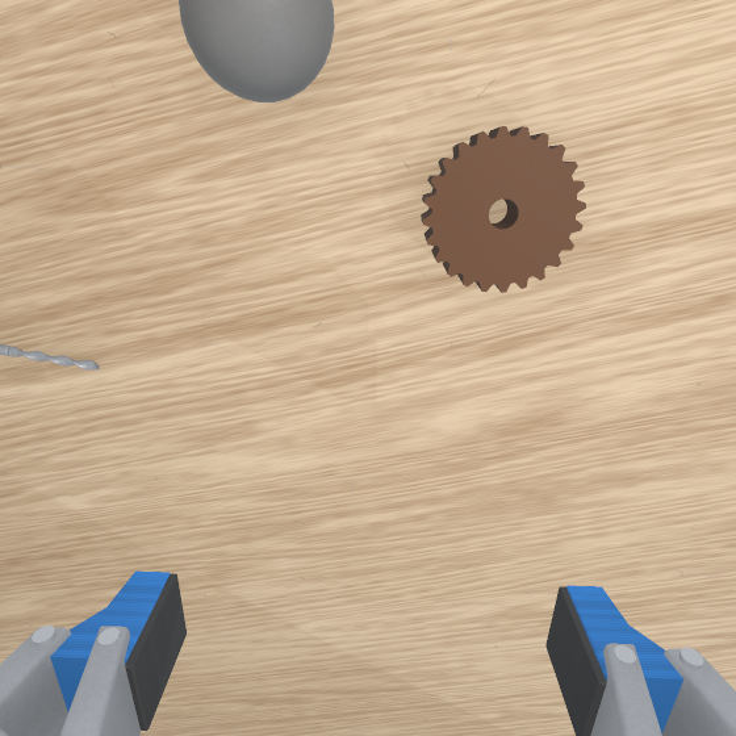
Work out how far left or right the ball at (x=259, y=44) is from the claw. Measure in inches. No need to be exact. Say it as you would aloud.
one inch to the left
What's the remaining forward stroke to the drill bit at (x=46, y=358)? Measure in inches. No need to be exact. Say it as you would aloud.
three inches
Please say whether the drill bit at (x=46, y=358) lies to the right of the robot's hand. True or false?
false
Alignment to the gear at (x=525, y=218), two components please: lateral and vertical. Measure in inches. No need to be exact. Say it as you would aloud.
two inches to the right / four inches up
